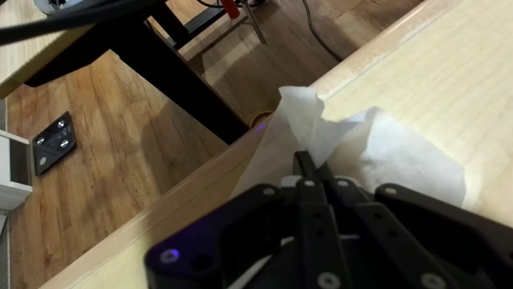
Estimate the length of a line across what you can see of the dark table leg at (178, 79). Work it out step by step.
Actual size ~ 7.8 cm
Edges: (166, 95), (189, 67)
Size in the image = sqrt((189 - 166)**2 + (95 - 67)**2) = 36 px
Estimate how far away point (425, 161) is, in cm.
15.1
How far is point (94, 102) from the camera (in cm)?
163.4
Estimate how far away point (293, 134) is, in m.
0.170
